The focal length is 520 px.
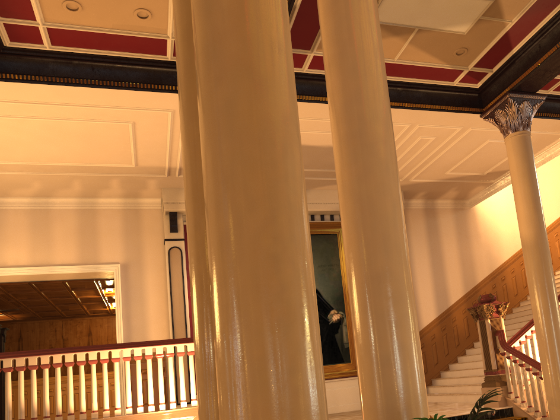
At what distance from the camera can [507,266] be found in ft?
41.4

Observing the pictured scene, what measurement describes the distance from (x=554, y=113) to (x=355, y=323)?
23.3 feet

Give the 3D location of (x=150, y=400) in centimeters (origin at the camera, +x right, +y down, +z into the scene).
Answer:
(-159, 235, 628)

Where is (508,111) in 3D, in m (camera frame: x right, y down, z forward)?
(3.20, -1.38, 7.39)

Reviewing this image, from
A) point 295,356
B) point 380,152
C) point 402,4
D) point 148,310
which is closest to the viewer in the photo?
point 295,356

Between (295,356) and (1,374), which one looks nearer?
(295,356)

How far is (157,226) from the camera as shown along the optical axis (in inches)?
432

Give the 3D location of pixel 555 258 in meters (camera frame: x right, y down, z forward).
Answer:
(7.29, 1.22, 13.07)

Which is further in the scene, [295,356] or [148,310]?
[148,310]

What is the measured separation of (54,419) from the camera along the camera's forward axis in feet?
45.7

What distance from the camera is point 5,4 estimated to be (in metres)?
5.72

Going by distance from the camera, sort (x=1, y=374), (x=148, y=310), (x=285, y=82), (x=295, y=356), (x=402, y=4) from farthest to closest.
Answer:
(x=1, y=374) → (x=148, y=310) → (x=402, y=4) → (x=285, y=82) → (x=295, y=356)

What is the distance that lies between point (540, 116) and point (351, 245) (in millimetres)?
6730

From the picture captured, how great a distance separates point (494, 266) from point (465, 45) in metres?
7.37

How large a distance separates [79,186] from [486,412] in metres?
9.63

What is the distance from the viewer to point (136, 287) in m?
10.4

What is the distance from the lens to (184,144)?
2698mm

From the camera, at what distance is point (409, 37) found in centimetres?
658

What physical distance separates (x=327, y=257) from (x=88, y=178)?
4.98m

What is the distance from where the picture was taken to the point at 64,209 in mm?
10677

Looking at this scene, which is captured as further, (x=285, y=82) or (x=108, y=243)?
(x=108, y=243)

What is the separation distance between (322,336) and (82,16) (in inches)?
285

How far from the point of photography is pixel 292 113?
6.08ft
